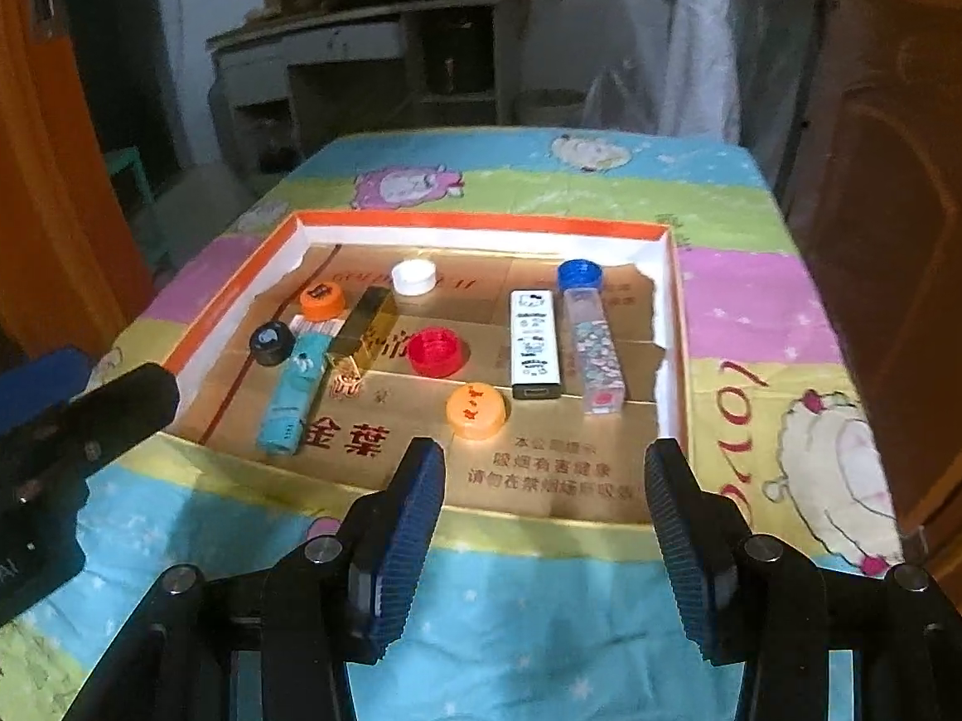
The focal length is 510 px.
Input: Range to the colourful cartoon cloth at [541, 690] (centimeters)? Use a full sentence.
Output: Seen from the camera, the colourful cartoon cloth at [541, 690] lies at a depth of 15.7 centimeters.
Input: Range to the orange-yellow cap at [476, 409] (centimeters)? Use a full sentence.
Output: Seen from the camera, the orange-yellow cap at [476, 409] lies at a depth of 25.0 centimeters.
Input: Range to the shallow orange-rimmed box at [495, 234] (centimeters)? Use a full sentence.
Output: Seen from the camera, the shallow orange-rimmed box at [495, 234] lies at a depth of 37.1 centimeters.
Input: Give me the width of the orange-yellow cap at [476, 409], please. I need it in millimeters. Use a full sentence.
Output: Edge to edge, the orange-yellow cap at [476, 409] spans 30 millimeters.
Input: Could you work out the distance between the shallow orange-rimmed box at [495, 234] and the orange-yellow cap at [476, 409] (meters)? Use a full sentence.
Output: The straight-line distance between the shallow orange-rimmed box at [495, 234] and the orange-yellow cap at [476, 409] is 0.162 meters.
